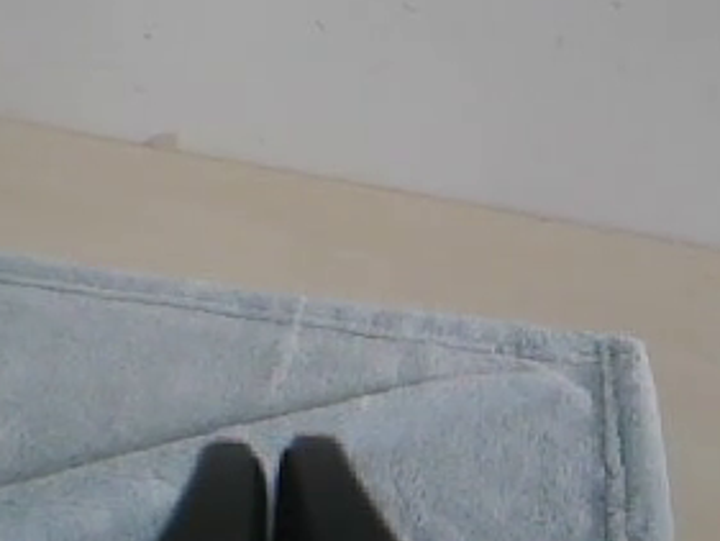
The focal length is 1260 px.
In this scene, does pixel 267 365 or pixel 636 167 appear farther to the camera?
pixel 636 167

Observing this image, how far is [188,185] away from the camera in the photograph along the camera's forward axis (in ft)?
2.270

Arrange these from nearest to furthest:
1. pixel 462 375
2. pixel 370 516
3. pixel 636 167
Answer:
pixel 370 516 → pixel 462 375 → pixel 636 167

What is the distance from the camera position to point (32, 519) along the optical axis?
432 mm

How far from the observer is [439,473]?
0.484m

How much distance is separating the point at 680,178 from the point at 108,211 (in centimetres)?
30.1

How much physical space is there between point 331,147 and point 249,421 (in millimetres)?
249

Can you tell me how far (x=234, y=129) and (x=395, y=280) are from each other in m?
0.155

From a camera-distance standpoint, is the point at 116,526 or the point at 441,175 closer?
the point at 116,526

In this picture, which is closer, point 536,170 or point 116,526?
point 116,526

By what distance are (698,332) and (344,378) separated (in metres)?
0.183

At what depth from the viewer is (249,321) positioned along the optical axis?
22.28 inches

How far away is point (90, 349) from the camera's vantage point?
1.736 feet

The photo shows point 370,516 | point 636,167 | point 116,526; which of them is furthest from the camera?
point 636,167

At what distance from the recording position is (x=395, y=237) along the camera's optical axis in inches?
26.14

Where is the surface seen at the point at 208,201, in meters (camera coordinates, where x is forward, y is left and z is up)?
(0.675, 0.081, 0.037)

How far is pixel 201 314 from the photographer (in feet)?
1.855

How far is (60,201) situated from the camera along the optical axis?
653 millimetres

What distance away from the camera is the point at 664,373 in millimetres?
572

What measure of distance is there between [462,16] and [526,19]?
33 mm

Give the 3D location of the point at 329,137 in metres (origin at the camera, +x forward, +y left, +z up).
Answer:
(0.706, 0.017, 0.075)

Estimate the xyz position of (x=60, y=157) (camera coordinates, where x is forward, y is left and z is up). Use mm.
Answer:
(703, 169, 64)

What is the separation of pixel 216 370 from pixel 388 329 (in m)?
0.088
